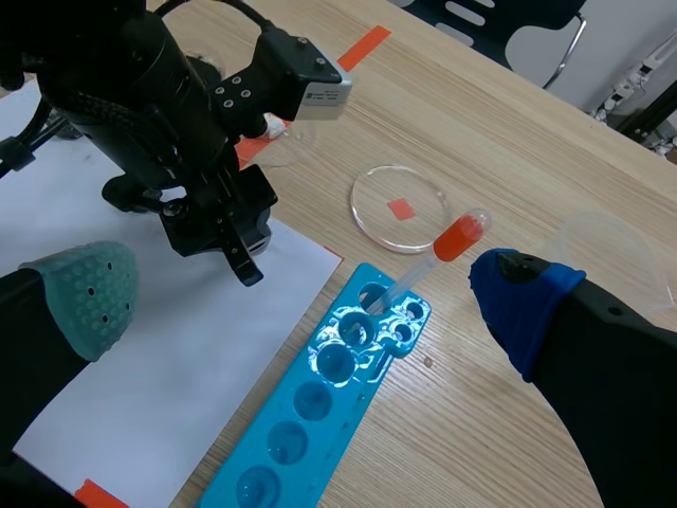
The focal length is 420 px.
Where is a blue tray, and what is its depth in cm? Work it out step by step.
Pixel: (339, 365)
Endpoints: (280, 382), (354, 432)
Size in pixels = sqrt((354 - 280)**2 + (432 - 382)**2) = 89 px
Physical size ~ 5.5 cm
Depth = focal length * physical size / size in pixels = 420 * 5.5 / 89 = 26.0 cm
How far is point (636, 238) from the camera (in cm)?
42.7
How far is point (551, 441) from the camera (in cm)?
29.6
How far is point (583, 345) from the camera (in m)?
0.079
